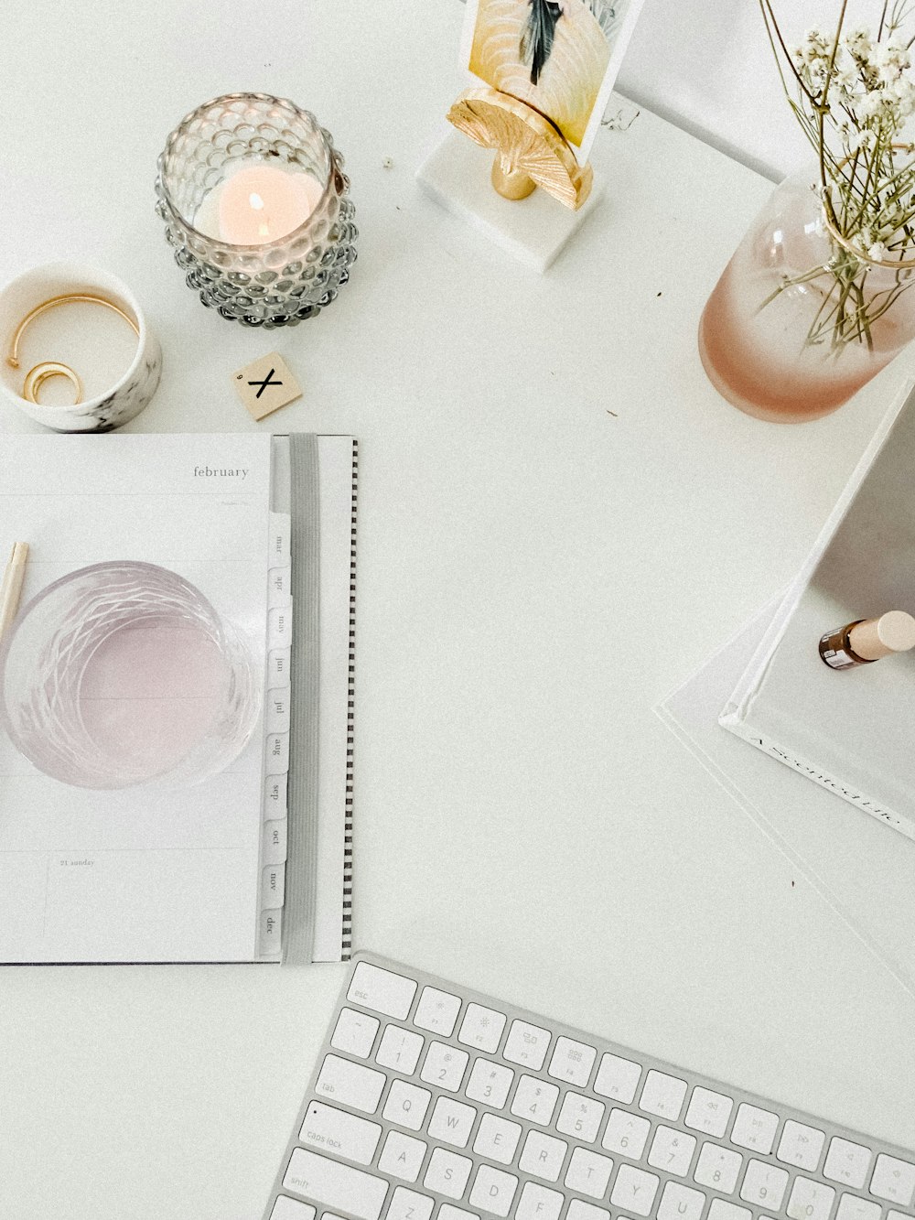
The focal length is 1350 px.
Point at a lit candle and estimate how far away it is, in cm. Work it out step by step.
Location: (258, 204)
Endpoints: (194, 223), (321, 187)
Size in the image = sqrt((321 - 194)^2 + (223 - 187)^2) = 132 px
Real size: about 5.2 cm
Depth = focal length * real size / size in the image = 1350 * 5.2 / 132 = 53.2 cm
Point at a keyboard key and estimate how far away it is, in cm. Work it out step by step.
Location: (339, 1134)
Endpoints: (306, 1120), (376, 1147)
Size in the image = sqrt((376 - 306)^2 + (1147 - 1120)^2) = 75 px
Real size: about 2.7 cm
Depth = focal length * real size / size in the image = 1350 * 2.7 / 75 = 48.6 cm
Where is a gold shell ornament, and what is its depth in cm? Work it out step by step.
Location: (522, 146)
Endpoints: (460, 95), (585, 199)
Size in the image = sqrt((585 - 460)^2 + (199 - 95)^2) = 163 px
Real size: about 6.2 cm
Depth = focal length * real size / size in the image = 1350 * 6.2 / 163 = 51.3 cm
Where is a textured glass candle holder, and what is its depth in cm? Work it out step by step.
Location: (269, 264)
Endpoints: (220, 98), (296, 325)
Size in the image = sqrt((296 - 220)^2 + (325 - 98)^2) = 239 px
Real size: about 9.2 cm
Depth = focal length * real size / size in the image = 1350 * 9.2 / 239 = 52.0 cm
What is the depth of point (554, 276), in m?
0.556
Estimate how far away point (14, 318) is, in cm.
52.2
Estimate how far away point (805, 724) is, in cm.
49.3
